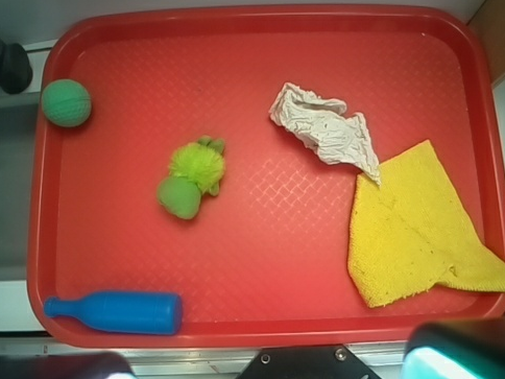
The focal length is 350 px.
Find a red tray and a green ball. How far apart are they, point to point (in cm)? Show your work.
Red tray: pixel (274, 64), depth ≈ 30.0 cm
Green ball: pixel (66, 103), depth ≈ 27.1 cm
Difference in the image plane ≈ 17.6 cm
Depth difference = 30.0 − 27.1 = 2.9 cm
Total distance = √(difference in the image plane² + depth difference²) = √(17.6² + 2.9²) = 17.8 cm
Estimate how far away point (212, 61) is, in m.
0.30
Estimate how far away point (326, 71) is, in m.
0.30
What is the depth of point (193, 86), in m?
0.30
